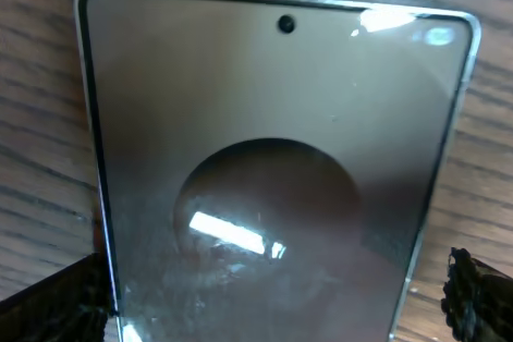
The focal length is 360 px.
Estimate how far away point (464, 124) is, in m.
0.094
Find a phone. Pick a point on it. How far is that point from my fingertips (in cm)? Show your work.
Where the fingertips would meet: pixel (280, 273), depth: about 9.5 cm
Phone: pixel (275, 104), depth: about 8.6 cm
Ahead = object depth - fingertip depth = 8.6 - 9.5 = -0.9 cm
Right of the fingertips: about -0.1 cm
Down from the fingertips: about -4.4 cm
Total distance = sqrt(ahead^2 + right^2 + down^2) = sqrt((-0.9)^2 + (-0.1)^2 + (-4.4)^2) = 4.5 cm
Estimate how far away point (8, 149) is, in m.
0.084
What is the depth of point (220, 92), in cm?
8.4
